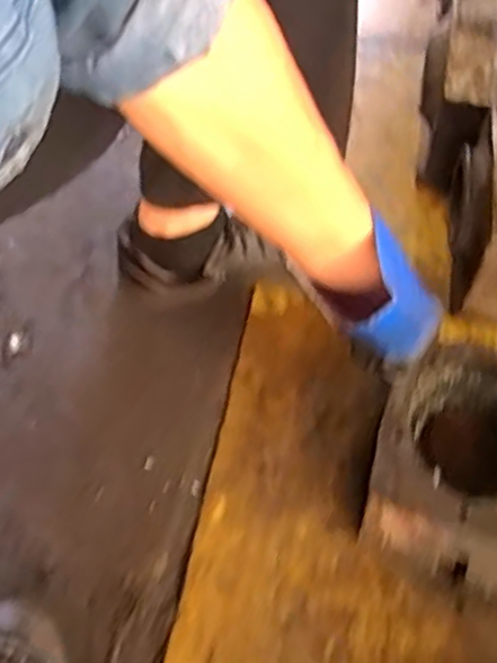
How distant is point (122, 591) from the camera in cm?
65.3

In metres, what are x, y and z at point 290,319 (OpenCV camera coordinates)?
(0.045, -0.015, 0.730)

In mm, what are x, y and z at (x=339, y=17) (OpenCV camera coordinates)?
(65, -226, 464)

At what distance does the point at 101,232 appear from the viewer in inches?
30.52

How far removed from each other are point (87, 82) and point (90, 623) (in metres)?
0.487

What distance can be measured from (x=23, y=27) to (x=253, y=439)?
50.0 cm

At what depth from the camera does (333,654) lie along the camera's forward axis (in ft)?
1.997

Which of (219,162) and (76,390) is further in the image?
(76,390)

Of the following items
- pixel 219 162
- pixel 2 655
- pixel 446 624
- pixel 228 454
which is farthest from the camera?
pixel 228 454

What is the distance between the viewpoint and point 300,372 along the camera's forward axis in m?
0.703

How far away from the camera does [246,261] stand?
0.674m

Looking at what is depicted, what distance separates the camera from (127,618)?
2.110ft

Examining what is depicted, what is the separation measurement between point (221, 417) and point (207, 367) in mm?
52

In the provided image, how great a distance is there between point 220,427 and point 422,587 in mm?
225

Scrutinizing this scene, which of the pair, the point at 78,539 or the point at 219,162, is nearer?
the point at 219,162

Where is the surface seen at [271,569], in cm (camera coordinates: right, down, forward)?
(2.2, 19.8, 64.1)

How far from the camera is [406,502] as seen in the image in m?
0.577

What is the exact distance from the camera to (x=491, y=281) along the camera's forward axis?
1.991 feet

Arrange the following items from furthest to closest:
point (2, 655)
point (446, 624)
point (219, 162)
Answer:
point (446, 624)
point (2, 655)
point (219, 162)

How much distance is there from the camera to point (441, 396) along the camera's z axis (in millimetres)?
674

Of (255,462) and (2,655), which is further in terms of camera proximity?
(255,462)

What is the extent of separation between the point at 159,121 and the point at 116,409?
397 millimetres

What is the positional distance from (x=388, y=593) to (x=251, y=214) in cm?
36.4
